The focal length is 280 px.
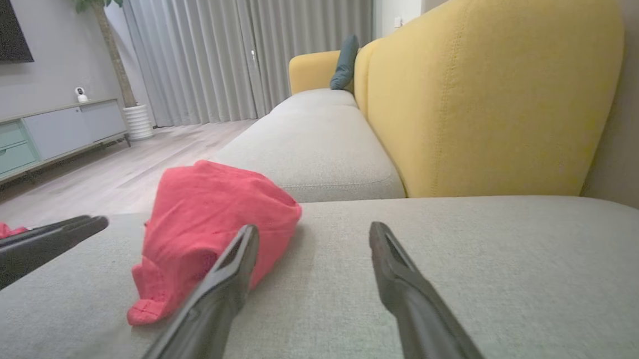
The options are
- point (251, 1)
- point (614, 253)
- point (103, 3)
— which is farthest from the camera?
point (251, 1)

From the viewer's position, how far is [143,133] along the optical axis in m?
3.198

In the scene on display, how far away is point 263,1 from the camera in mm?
3386

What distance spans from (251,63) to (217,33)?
20.29 inches

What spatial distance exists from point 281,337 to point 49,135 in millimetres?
2780

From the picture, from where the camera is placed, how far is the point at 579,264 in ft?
0.833

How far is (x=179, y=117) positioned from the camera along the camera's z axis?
12.570 feet

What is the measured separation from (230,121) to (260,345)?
3848 mm

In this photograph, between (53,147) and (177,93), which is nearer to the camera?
(53,147)

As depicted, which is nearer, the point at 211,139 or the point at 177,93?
the point at 211,139

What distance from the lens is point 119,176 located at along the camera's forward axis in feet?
6.294

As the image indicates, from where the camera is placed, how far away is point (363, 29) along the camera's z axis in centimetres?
345.6

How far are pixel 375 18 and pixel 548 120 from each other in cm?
318.1

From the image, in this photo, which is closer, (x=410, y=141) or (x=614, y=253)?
(x=614, y=253)

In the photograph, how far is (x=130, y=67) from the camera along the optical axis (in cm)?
337.2

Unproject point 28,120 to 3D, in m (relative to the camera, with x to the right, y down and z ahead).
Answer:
(-2.084, -0.431, 1.862)

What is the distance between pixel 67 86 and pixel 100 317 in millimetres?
3371

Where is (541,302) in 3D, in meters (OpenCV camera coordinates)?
(0.181, 0.100, 0.214)

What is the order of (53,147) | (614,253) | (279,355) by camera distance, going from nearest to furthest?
(279,355) → (614,253) → (53,147)

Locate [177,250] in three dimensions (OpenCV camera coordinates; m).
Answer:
(-0.117, 0.058, 0.216)

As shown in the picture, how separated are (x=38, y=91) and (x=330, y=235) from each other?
3.241 meters

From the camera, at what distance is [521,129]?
0.477 meters

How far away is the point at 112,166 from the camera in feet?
7.322
